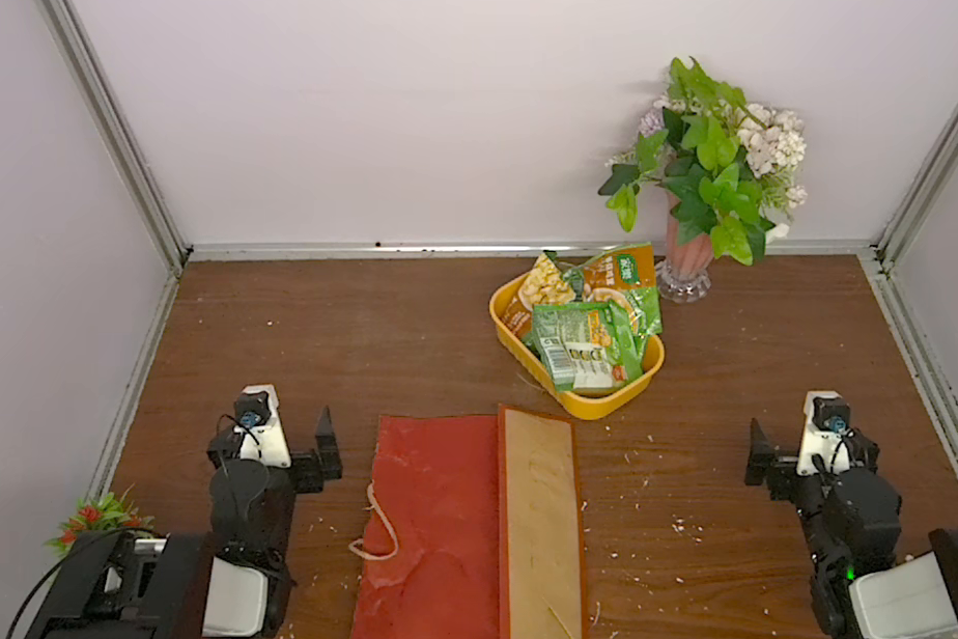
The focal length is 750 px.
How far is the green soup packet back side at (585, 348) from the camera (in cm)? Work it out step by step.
Actual size ≈ 13.1 cm
Edge pixels: (585, 301), (585, 395)
Apparent size = 395 - 301 = 94 px
Depth = focal length * actual size / apparent size = 750 * 13.1 / 94 = 104.5 cm
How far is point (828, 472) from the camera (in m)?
0.802
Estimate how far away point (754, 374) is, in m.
1.098
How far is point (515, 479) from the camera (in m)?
0.928
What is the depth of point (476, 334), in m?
1.121
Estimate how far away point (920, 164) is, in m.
1.137
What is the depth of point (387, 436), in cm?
98.6
